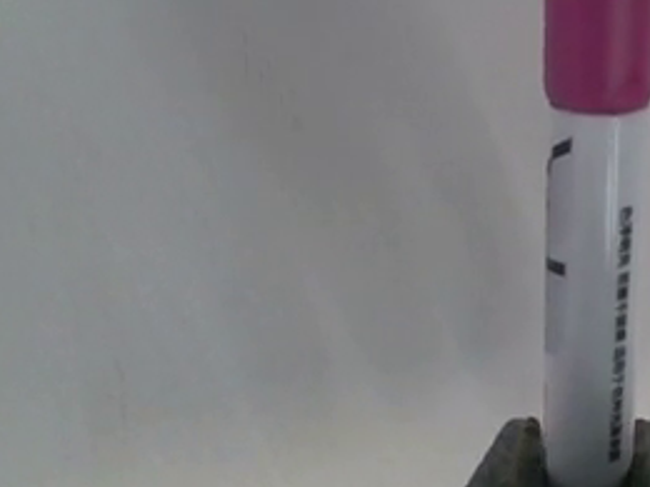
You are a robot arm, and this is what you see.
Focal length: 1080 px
1. For this image, determine the depth of the pen near x=591, y=283. Tell me briefly.
Estimated at 0.106 m.
2. Looking at this photo, what's the depth of the spot at pixel x=446, y=148? Tell me briefly.
I'd say 0.176 m.
3. For this image, determine the depth of the spot at pixel x=91, y=118. Tell me briefly.
Close to 0.196 m.
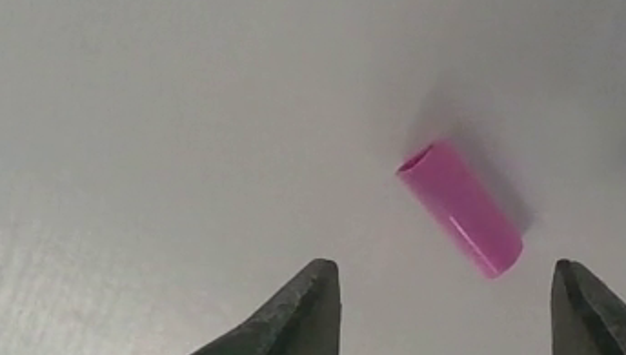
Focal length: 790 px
4. For this image, determine the depth of the pink pen cap near x=461, y=210. Tell me briefly.
Estimated at 0.166 m.
5. Looking at this photo, what's the depth of the spot at pixel x=188, y=153? Tell me briefly.
I'd say 0.183 m.
6. For this image, determine the depth of the spot at pixel x=117, y=91. Tell me briefly.
Close to 0.183 m.
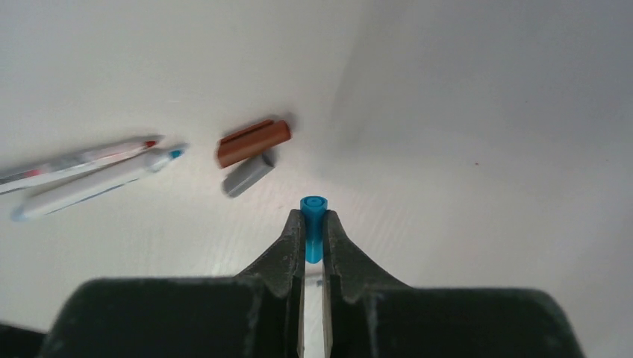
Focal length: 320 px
7. For this image, determine the depth of the spot at pixel x=328, y=29. Tell me briefly.
Estimated at 0.155 m.
8. Looking at this photo, what's the depth of the spot at pixel x=599, y=312? Tell me briefly.
I'd say 0.224 m.
9. For this image, determine the depth of the dark red cap near x=254, y=142. Tell me briefly.
Close to 0.170 m.
